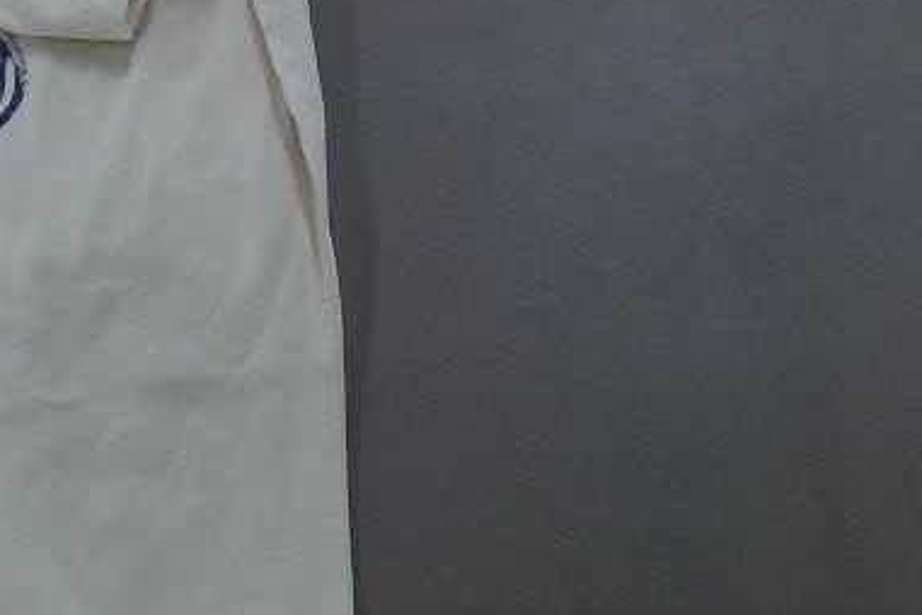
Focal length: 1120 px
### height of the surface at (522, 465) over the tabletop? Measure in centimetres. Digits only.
0

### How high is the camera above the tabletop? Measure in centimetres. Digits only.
29

